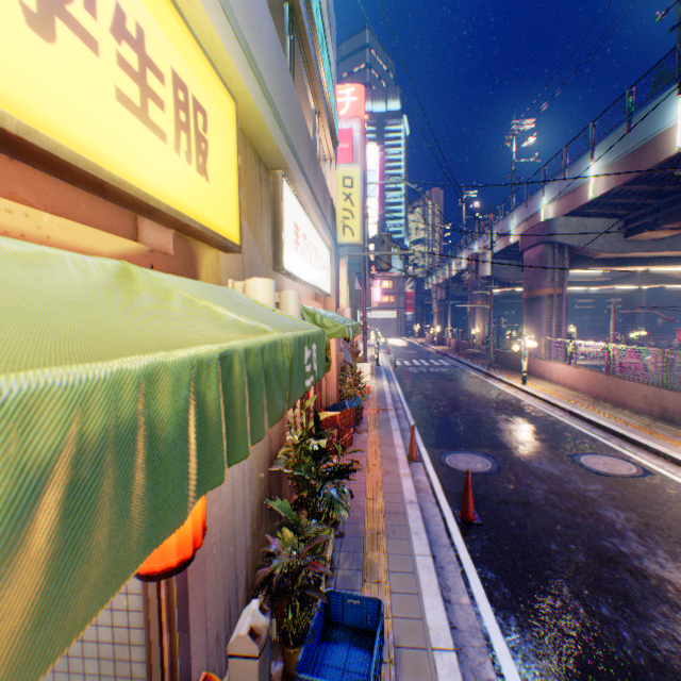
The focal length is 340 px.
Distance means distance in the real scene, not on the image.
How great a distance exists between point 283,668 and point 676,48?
20.9 m

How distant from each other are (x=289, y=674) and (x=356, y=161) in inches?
1886

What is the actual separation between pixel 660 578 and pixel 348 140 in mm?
47219

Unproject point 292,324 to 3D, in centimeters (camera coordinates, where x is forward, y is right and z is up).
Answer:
(255, -36, 12)

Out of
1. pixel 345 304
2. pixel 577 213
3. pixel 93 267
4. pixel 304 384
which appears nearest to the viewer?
pixel 93 267

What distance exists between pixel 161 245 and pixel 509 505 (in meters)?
7.00

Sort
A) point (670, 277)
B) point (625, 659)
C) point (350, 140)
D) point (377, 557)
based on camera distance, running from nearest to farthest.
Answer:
point (625, 659) < point (377, 557) < point (670, 277) < point (350, 140)

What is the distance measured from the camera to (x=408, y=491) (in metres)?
6.53

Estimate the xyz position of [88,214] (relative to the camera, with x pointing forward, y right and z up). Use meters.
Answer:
(1.99, -1.47, 0.74)

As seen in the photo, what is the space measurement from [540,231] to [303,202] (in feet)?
67.2

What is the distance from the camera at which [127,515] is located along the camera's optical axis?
521mm

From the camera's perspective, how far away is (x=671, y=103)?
12.8 meters

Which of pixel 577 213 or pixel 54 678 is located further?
pixel 577 213

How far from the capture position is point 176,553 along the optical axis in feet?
5.86

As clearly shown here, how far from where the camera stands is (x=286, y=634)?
3.21m

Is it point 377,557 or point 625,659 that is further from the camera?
point 377,557

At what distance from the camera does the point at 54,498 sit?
401 mm

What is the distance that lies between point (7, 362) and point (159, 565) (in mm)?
1667

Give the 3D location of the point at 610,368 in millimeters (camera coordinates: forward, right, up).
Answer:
(12844, 10175, -1064)

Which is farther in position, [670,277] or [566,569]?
[670,277]

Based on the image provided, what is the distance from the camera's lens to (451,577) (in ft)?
15.1

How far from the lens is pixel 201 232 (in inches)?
98.0

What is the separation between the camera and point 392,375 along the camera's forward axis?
2169 cm
